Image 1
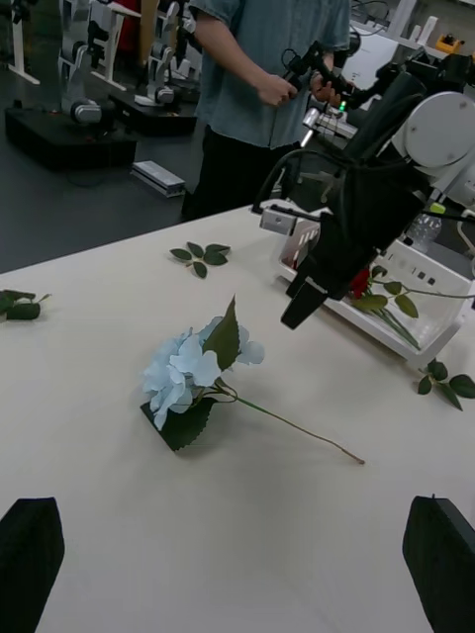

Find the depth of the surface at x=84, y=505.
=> 379 millimeters.
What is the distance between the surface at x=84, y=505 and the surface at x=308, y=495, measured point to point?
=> 251 millimeters.
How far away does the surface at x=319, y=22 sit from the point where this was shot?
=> 1210 millimeters.
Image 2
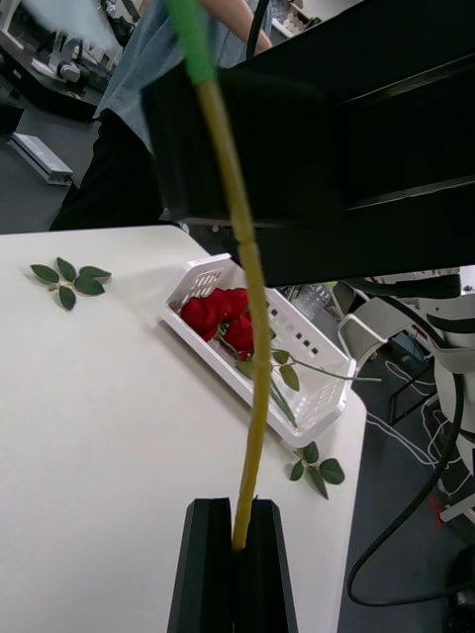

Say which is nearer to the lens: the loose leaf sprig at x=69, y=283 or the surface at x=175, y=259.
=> The loose leaf sprig at x=69, y=283.
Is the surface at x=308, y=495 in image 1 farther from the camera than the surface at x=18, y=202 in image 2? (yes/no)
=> No.
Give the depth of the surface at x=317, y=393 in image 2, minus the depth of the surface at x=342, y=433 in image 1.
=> 269 millimeters.
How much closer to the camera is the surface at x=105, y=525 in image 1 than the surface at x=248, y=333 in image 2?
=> 370 millimeters.
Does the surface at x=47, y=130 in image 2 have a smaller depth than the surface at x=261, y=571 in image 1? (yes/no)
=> No.
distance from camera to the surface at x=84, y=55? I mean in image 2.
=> 3889 millimeters.
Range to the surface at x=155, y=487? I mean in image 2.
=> 461 millimeters.
